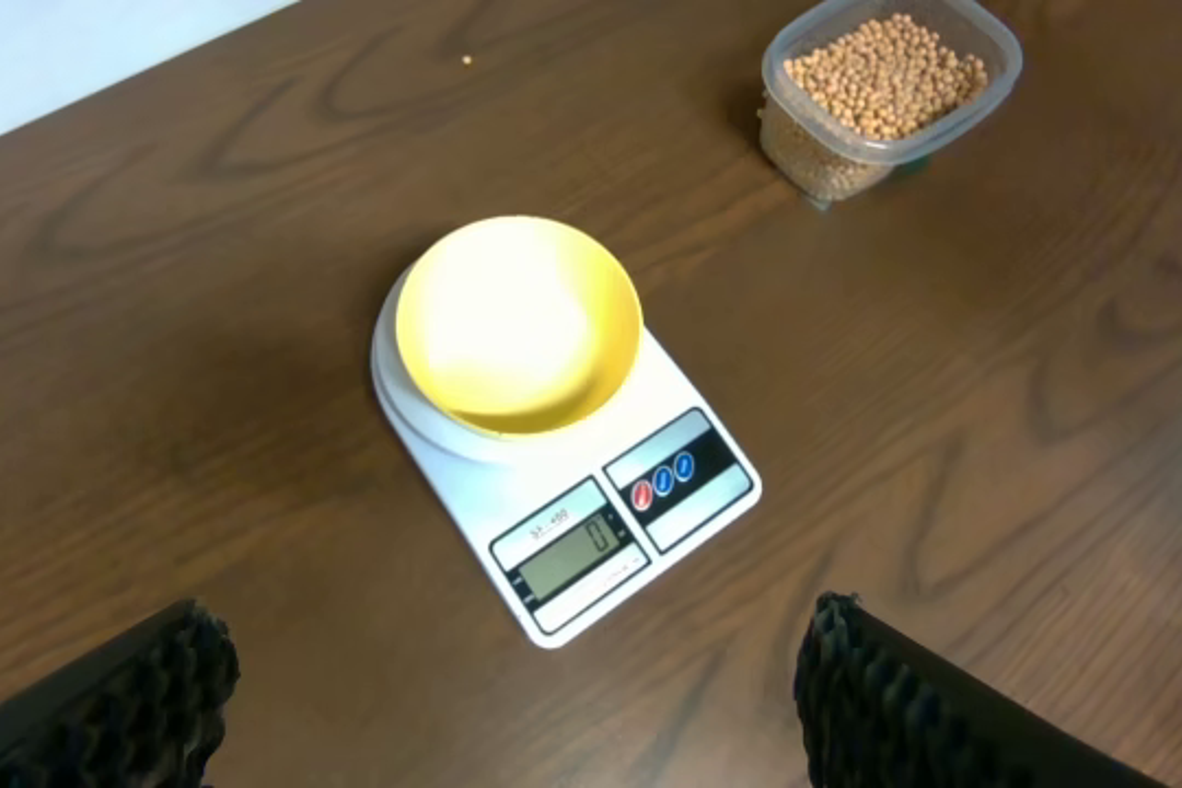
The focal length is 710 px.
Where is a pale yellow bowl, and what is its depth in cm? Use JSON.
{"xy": [519, 314], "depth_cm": 39.4}
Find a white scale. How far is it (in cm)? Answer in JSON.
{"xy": [587, 504], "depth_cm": 37.6}
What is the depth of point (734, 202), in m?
0.482
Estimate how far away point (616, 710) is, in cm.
35.6
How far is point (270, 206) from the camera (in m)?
0.464
